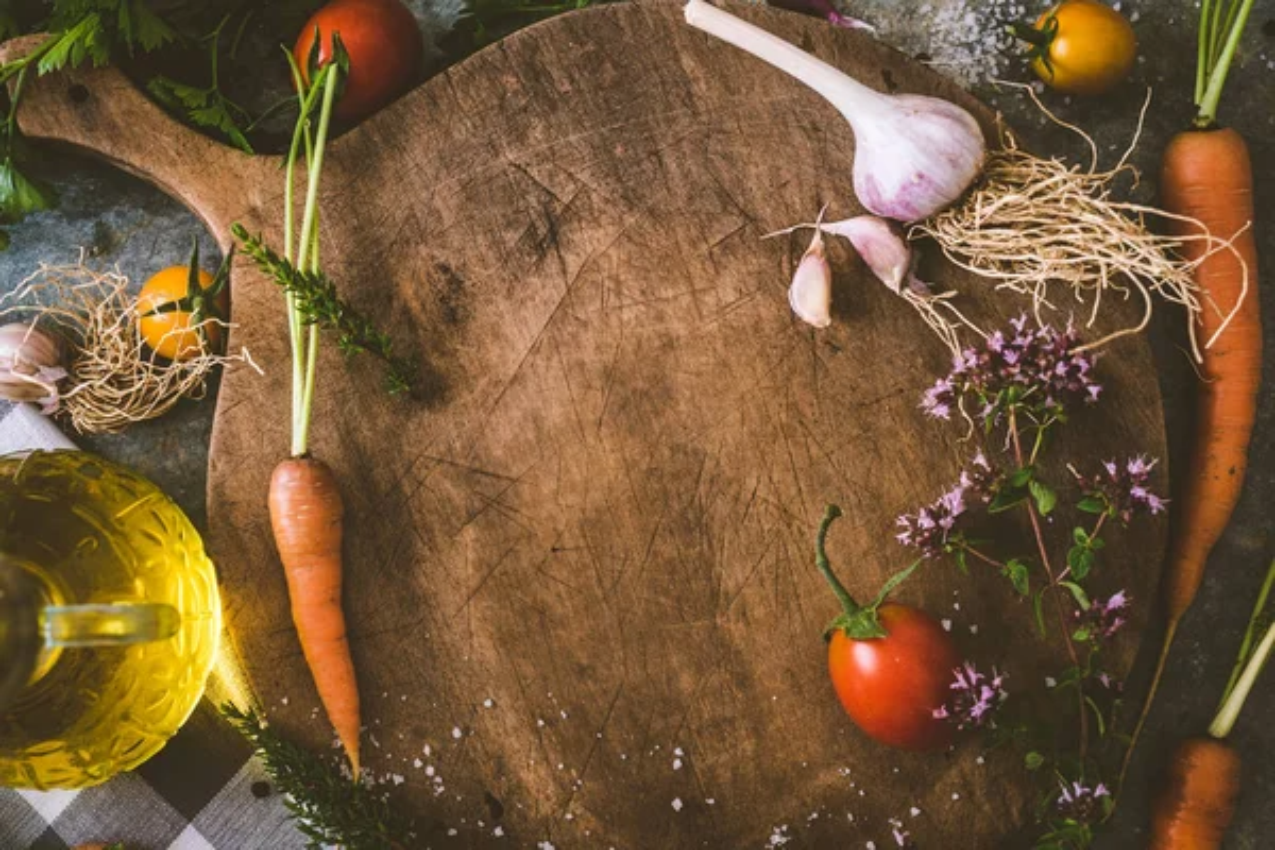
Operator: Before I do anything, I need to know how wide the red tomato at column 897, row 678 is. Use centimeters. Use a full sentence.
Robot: The breadth of the red tomato at column 897, row 678 is about 4.8 centimetres.
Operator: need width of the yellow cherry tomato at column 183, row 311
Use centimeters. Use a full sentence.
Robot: For the yellow cherry tomato at column 183, row 311, the width is 3.1 centimetres.
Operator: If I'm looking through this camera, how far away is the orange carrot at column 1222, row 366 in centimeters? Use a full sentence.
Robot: The orange carrot at column 1222, row 366 appears at a camera distance of 54.8 centimetres.
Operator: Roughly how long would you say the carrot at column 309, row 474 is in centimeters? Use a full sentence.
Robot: At full length, the carrot at column 309, row 474 measures close to 24.5 centimetres.
